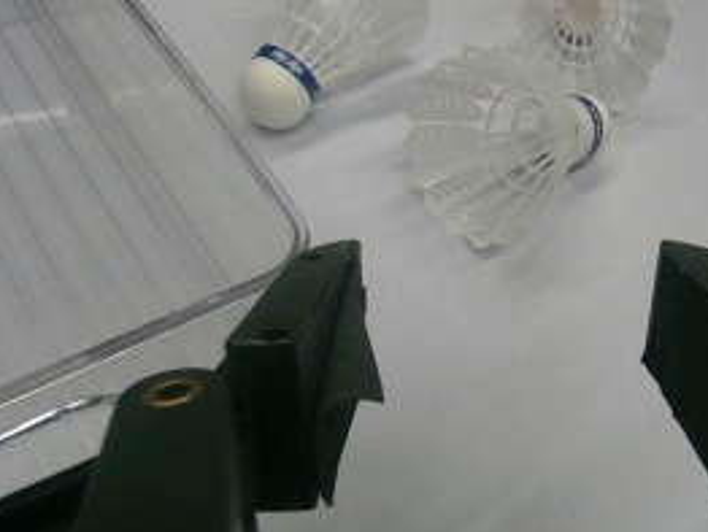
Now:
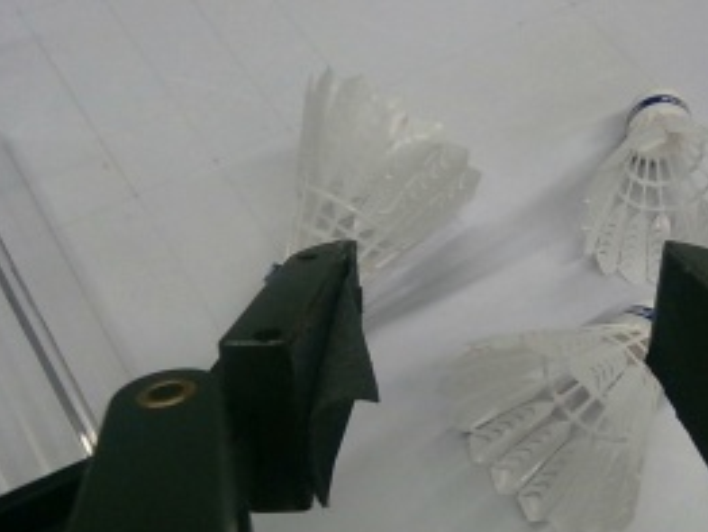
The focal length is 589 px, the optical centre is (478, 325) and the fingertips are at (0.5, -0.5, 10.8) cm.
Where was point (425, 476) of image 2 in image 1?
[384, 220]
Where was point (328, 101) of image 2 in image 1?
out of view
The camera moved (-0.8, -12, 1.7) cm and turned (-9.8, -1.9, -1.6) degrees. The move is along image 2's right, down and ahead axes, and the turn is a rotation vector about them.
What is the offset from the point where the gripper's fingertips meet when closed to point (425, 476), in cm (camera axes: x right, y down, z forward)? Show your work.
Match in image 1: (384, 220)
Lens distortion: small
With the camera's turn undone = (384, 220) rotated by (9.8, 1.9, 1.6) degrees = (405, 110)
Disparity in y = 110 − 476 = -366 px
Pixels from centre = 110 − 325 = -215 px
Depth = (focal length × move down − pixels from centre × move ahead) ÷ disparity = (589 × (-12) − (-215) × 1.7) ÷ (-366) = (-7068 − (-365.5)) ÷ (-366) = -6702.5 ÷ (-366) = 18.3 cm
Right of the camera = (x − centre x) × depth ÷ focal length = (425 − 478) × 18.3 ÷ 589 = -1.6 cm
Down from the camera = (y − centre y) × depth ÷ focal length = (476 − 325) × 18.3 ÷ 589 = 4.7 cm
From the fingertips = (right, down, depth) − fingertips = (-1.6, 4.7, 18.3) − (0.5, -0.5, 10.8) = (-2.1, 5.2, 7.5) cm
Would the fingertips close on that exact spot? no
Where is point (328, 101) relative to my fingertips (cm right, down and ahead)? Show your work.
Match in image 1: out of view, so can't triangulate
Depth ≈ 17.2 cm
Right of the camera = (x − centre x) × depth ÷ focal length = (328 − 478) × 17.2 ÷ 589 = -4.4 cm
Down from the camera = (y − centre y) × depth ÷ focal length = (101 − 325) × 17.2 ÷ 589 = -6.5 cm
From the fingertips = (right, down, depth) − fingertips = (-4.4, -6.5, 17.2) − (0.5, -0.5, 10.8) = (-4.9, -6.0, 6.4) cm
Would the fingertips close on that exact spot? no
